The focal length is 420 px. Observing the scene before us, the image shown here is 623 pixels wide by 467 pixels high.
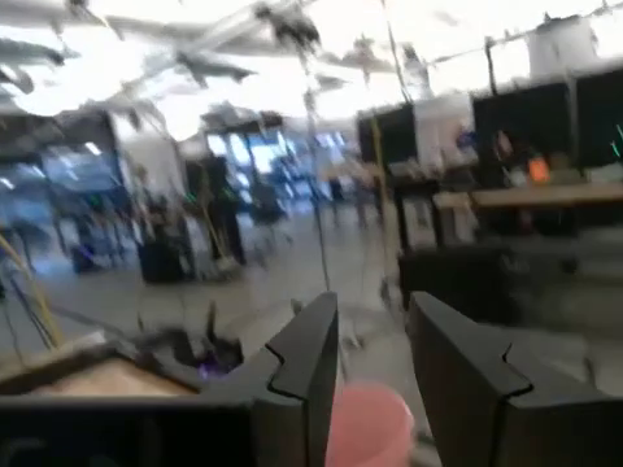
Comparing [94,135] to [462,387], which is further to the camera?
[94,135]

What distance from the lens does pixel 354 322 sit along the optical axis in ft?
9.223

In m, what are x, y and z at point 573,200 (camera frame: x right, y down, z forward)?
(1.475, -0.187, 2.259)

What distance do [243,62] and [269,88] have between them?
38.8 cm

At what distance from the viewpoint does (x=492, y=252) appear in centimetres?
215.3

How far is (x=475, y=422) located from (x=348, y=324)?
9.210ft

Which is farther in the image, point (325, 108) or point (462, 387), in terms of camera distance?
point (325, 108)

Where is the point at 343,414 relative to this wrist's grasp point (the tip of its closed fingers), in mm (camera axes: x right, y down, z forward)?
(1, 89, 140)

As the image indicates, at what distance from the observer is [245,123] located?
183.63 inches

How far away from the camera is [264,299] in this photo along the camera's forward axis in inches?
133.46

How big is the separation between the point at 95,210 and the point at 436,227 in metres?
3.877

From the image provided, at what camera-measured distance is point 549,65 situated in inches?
129.02

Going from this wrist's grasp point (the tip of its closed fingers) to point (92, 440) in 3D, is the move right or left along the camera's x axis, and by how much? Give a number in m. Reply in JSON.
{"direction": "left", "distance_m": 0.037}

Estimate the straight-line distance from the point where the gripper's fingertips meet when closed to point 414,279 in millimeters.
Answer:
2479

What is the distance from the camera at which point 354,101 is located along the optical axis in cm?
441.0

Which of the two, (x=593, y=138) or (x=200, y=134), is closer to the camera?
(x=593, y=138)

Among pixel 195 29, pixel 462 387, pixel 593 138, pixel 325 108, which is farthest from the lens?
pixel 325 108

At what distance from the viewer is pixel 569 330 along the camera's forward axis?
2.259m

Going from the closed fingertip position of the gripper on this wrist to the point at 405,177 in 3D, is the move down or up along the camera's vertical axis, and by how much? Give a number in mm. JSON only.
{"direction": "up", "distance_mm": 410}

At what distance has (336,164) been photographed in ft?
14.928

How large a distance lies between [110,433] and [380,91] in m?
4.375

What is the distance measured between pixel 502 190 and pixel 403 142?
2.340 feet

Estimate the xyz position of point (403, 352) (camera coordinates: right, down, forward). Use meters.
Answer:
(0.520, 0.672, 2.339)

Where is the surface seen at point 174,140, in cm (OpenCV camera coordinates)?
(-151.0, -102.9, 476.6)

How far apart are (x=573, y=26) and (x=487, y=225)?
6.130 feet

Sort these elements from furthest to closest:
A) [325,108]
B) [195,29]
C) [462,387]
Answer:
[325,108]
[195,29]
[462,387]

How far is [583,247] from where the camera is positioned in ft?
7.274
